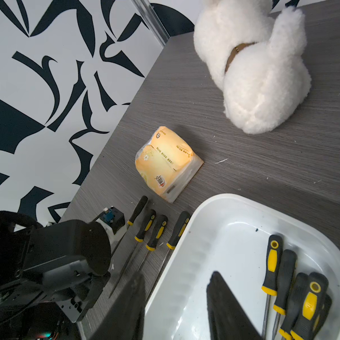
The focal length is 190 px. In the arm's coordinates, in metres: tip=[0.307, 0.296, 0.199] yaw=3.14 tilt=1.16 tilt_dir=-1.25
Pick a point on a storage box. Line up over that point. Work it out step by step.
Storage box: at (235, 223)
Going straight down, the gripper lands at: (180, 280)
Gap right in the picture ≈ -0.025 m (measured parallel to the ground, though from here the point appears right of the landing spot)
Gap up in the picture ≈ 0.081 m
Picture right, in the arm's axes = (cos(yaw), sin(yaw)) = (cos(3.14), sin(3.14)) = (-1.000, 0.002)
Picture up, in the arm's axes = (-sin(yaw), cos(yaw)) = (-0.002, -1.000)
Move = gap right × picture right + gap up × picture up = -0.025 × (-1.000, 0.002) + 0.081 × (-0.002, -1.000) = (0.025, -0.081) m
Goal = tip + move = (0.307, 0.296) + (0.025, -0.081) = (0.332, 0.215) m
Length of the move = √(0.025² + (-0.081)²) = 0.085 m
Lined up before moving (within 0.02 m)? 0.085 ≥ 0.02, so no
